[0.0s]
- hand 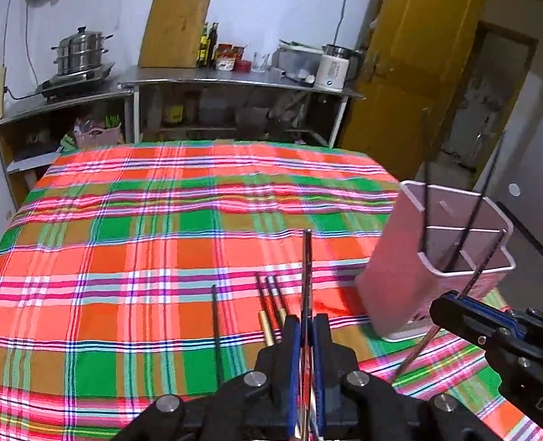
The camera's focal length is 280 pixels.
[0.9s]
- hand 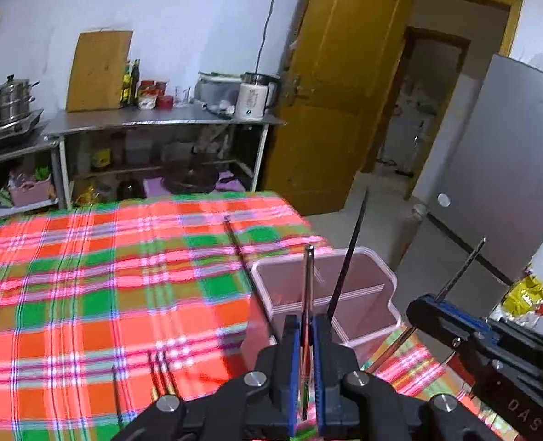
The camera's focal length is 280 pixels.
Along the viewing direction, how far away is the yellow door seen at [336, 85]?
1.56 m, roughly.

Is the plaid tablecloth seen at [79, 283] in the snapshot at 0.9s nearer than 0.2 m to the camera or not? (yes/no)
no

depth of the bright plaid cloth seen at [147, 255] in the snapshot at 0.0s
About 0.30 m from the camera.

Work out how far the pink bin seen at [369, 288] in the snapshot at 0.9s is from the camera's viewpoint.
It's about 0.31 m away.

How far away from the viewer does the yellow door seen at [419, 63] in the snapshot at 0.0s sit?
Its depth is about 1.36 m.

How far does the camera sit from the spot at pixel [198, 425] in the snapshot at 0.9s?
Somewhere near 0.06 m.

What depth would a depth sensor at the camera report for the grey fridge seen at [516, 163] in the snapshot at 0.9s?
Its depth is about 0.70 m.

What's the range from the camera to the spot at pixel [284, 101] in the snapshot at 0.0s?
I'd estimate 1.54 m.

